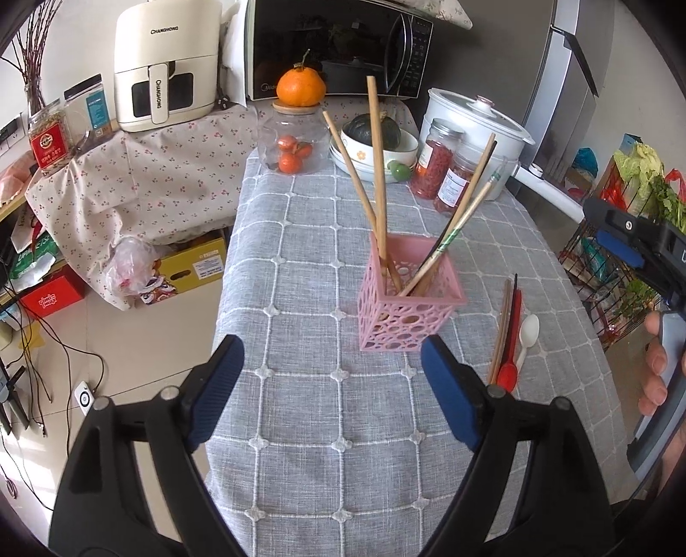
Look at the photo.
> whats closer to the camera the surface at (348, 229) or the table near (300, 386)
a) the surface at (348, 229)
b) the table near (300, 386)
b) the table near (300, 386)
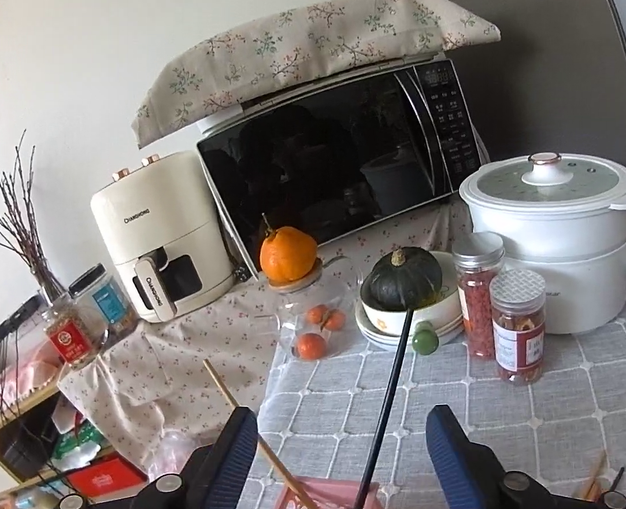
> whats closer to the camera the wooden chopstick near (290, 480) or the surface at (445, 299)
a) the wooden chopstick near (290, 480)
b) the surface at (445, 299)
a) the wooden chopstick near (290, 480)
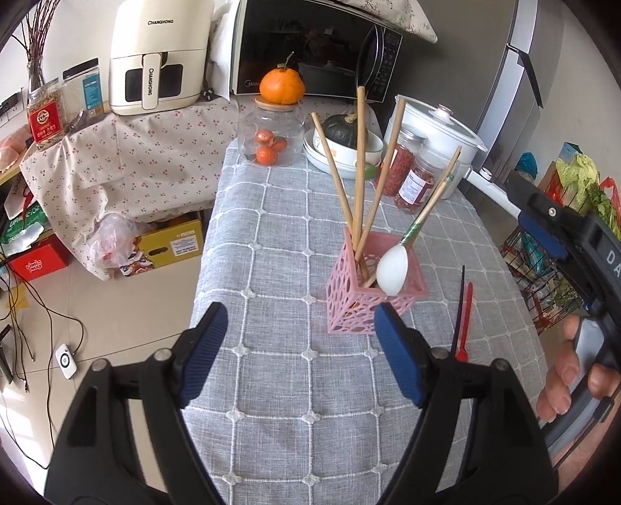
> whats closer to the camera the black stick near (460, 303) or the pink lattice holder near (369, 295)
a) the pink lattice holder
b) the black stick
a) the pink lattice holder
